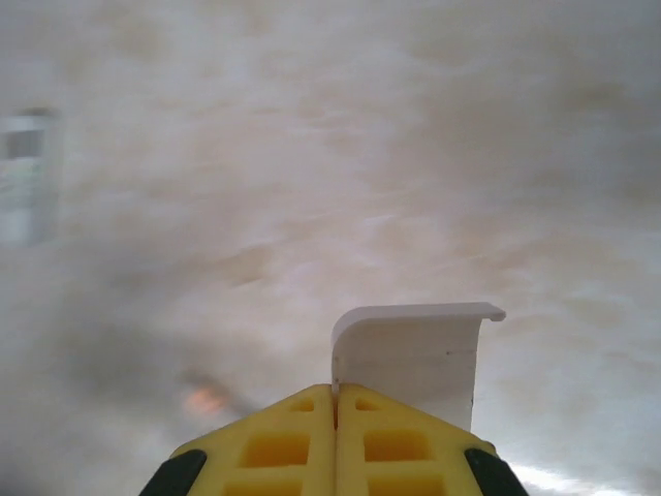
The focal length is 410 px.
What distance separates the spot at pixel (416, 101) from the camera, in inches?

Approx. 8.7 in.

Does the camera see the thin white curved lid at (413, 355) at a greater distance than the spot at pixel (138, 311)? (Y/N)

N.

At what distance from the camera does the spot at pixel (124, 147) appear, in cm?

Approx. 34.7 cm.

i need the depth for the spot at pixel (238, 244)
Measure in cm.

Approx. 28.4 cm.

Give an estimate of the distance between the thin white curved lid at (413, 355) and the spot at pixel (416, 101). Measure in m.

Approx. 0.162 m.

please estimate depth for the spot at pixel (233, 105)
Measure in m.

Approx. 0.284 m.

